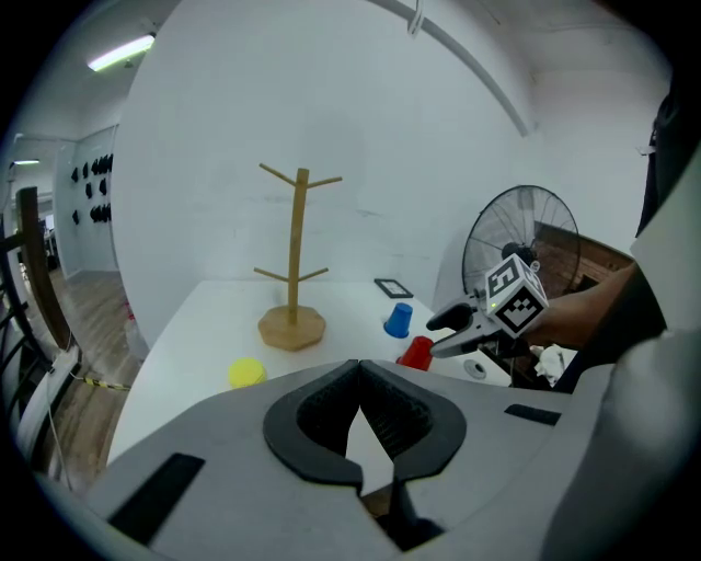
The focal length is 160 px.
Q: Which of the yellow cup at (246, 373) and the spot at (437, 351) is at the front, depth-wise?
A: yellow cup at (246, 373)
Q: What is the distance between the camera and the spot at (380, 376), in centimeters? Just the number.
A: 8.5
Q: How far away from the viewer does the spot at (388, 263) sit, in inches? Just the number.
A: 29.2
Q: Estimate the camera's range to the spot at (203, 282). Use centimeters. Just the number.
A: 46.1
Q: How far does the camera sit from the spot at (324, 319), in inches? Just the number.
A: 17.2
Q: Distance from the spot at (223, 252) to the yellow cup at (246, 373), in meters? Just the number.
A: 0.474
